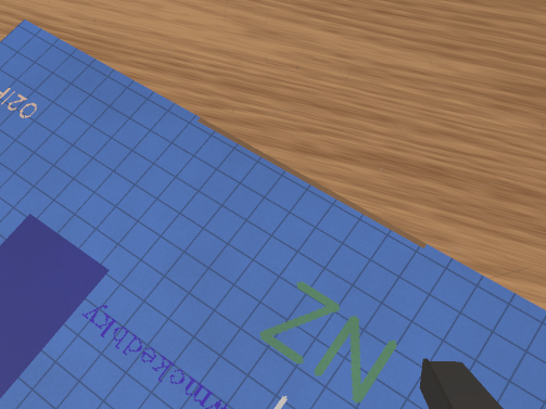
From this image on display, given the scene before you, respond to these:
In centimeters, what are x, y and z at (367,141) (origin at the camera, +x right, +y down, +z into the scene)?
(2.8, -1.9, 19.6)

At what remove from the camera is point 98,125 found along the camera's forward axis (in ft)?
0.675

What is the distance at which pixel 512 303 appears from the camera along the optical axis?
0.168 metres

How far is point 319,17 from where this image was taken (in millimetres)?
220

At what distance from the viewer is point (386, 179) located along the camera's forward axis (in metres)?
0.189

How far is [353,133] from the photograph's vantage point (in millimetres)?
197

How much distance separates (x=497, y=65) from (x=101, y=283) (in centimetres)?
13.7

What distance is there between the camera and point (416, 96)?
20.2 cm

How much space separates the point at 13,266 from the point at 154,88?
0.072 metres

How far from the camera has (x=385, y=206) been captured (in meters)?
0.185

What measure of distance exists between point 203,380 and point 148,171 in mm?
66

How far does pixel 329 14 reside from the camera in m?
0.221

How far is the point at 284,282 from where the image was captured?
17.6 cm

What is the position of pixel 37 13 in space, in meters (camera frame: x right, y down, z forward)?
(-0.085, -0.069, 0.232)

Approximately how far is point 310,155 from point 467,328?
66 millimetres

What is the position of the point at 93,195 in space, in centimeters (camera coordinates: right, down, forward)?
(-5.4, -0.3, 19.3)

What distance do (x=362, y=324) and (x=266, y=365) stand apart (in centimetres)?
2.7
